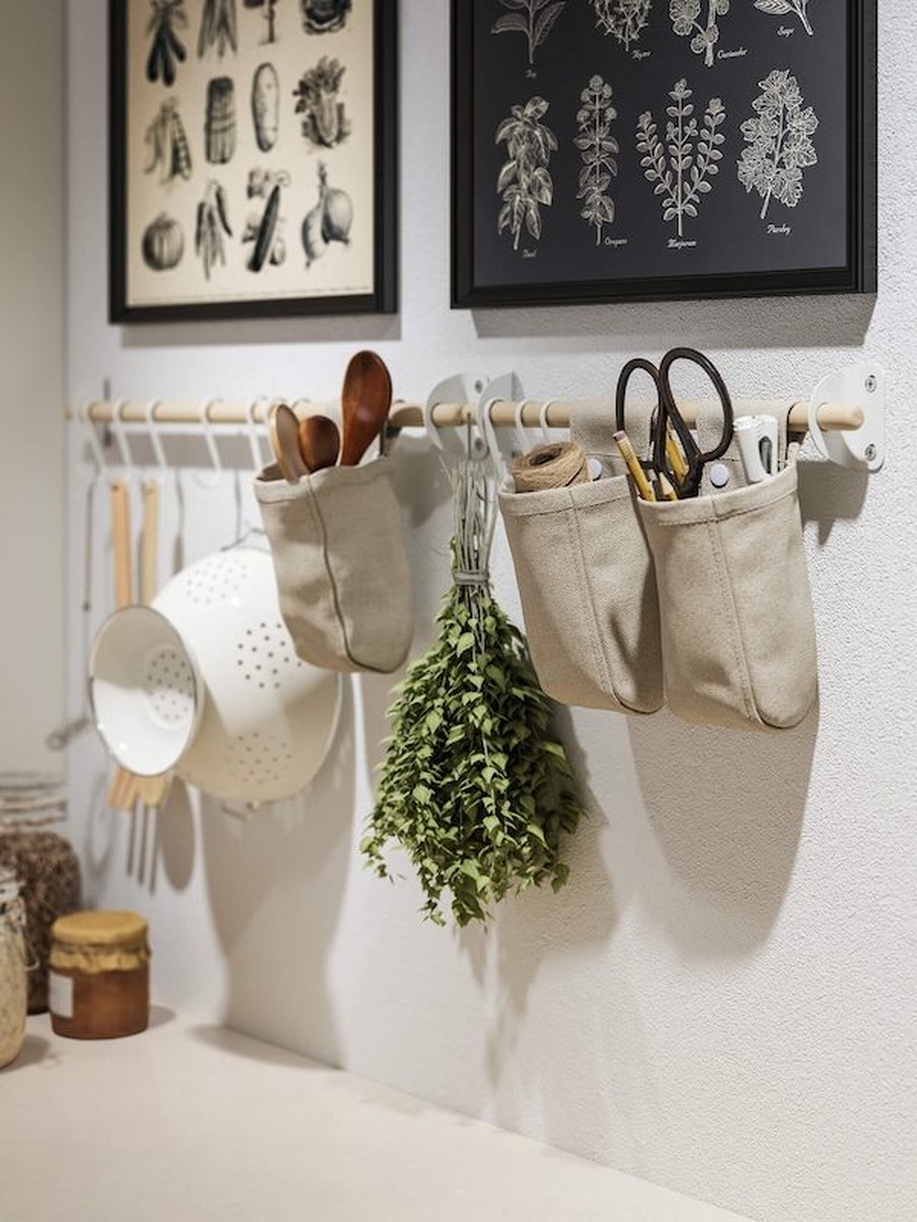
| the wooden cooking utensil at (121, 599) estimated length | 0.30 m. |
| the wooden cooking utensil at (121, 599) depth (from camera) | 2.19 m. |
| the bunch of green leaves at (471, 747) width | 0.13 m. |
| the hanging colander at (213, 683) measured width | 0.20 m. |
